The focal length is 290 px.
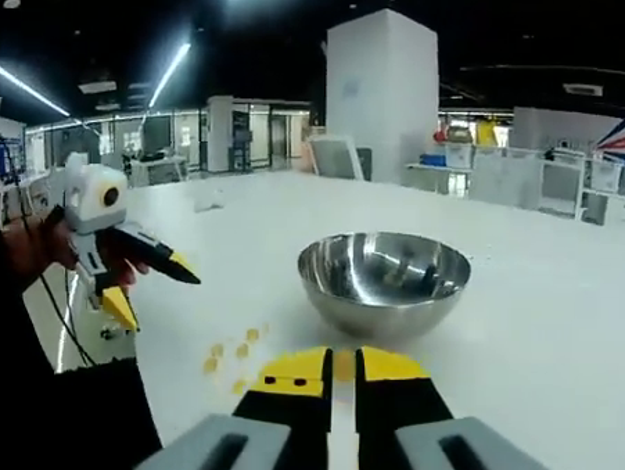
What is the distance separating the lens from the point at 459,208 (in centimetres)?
93.5

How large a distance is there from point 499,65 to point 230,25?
477.9 cm

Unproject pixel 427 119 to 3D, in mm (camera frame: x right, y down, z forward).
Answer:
(1426, -1436, 3260)

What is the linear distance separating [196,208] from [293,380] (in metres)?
0.98

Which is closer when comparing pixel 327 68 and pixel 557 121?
pixel 327 68

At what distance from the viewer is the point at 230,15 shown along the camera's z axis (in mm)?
2969

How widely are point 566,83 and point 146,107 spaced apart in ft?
31.60

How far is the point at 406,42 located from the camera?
2.77 m

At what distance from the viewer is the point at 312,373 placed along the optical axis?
0.09 m

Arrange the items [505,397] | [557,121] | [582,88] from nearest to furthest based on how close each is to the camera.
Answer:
[505,397]
[582,88]
[557,121]

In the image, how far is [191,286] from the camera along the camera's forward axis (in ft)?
1.49

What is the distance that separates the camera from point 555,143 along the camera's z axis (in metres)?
5.41

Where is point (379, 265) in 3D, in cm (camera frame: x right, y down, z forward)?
(8.9, 4.2, 38.6)

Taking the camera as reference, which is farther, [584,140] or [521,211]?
[584,140]

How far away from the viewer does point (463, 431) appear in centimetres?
4.7

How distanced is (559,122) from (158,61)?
9310mm

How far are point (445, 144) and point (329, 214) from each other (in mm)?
2177

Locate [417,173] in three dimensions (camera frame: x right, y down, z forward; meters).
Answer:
(1.126, -0.649, 2.947)

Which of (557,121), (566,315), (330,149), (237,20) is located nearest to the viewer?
(566,315)

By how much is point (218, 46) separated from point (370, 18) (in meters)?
2.65

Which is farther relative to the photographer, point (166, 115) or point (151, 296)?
point (166, 115)

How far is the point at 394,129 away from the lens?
2.95 m

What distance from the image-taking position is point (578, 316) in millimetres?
282
